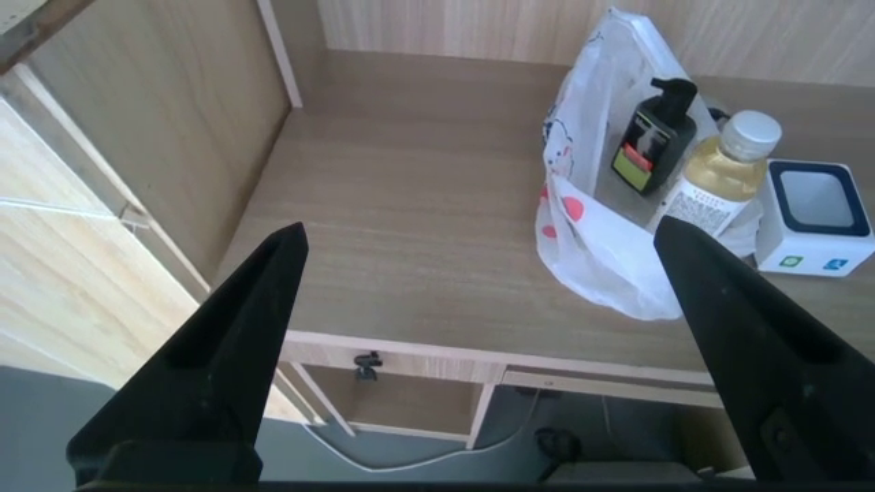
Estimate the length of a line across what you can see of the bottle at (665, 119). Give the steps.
True span ~ 12.6 cm
Edges: (629, 183), (688, 80)
Apparent span = sqrt((688 - 629)**2 + (183 - 80)**2) = 119 px
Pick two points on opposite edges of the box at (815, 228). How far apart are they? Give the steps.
True span ~ 11.8 cm
Edges: (813, 274), (820, 163)
Apparent span = sqrt((820 - 813)**2 + (274 - 163)**2) = 111 px
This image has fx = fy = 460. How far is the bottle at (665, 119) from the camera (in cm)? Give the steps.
Depth = focal length * true span / apparent span = 460 * 12.6 / 119 = 48.7 cm
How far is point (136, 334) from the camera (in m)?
0.640
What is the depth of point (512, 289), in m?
0.467
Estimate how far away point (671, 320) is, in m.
0.451
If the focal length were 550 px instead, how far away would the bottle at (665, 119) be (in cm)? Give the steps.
Depth = focal length * true span / apparent span = 550 * 12.6 / 119 = 58.2 cm
